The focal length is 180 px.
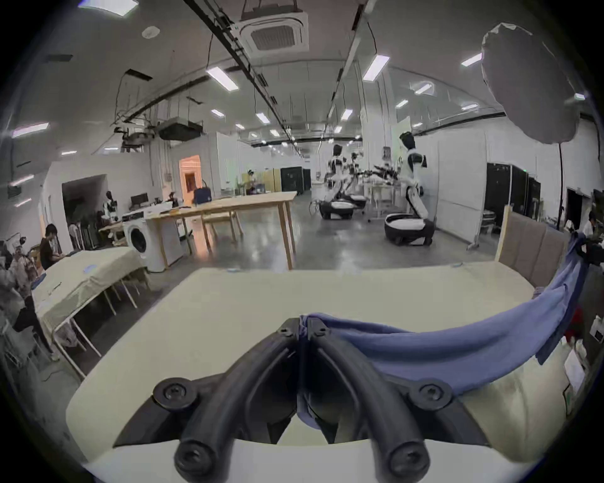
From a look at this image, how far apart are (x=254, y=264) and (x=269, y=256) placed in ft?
0.857

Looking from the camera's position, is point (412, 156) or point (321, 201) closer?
point (412, 156)

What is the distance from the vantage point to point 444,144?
2015 millimetres

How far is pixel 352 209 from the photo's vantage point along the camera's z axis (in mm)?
3468

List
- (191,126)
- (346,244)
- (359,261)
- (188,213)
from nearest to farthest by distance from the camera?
1. (188,213)
2. (359,261)
3. (346,244)
4. (191,126)

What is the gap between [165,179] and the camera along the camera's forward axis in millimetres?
5527

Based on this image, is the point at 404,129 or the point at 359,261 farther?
the point at 404,129

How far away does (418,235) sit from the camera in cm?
200.7

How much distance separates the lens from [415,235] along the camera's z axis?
6.602 ft

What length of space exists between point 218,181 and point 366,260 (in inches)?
241.25

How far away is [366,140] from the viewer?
4.785 metres

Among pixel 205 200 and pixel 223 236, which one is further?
pixel 223 236

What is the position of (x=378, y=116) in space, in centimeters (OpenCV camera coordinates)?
(234.7, -390.6, 431.9)

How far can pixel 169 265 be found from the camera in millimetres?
1969

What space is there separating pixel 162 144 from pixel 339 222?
290.47 inches

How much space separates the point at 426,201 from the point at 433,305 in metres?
3.096

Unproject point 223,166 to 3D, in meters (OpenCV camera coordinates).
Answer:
(-3.024, -2.902, 6.060)

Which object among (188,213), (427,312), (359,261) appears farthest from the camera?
(359,261)

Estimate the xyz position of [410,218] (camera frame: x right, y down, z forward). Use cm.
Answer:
(148.8, -33.1, 216.8)

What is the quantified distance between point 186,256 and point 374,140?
5666mm

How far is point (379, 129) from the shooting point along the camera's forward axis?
14.661 feet

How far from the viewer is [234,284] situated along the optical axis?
0.804 m

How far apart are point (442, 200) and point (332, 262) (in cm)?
227.9
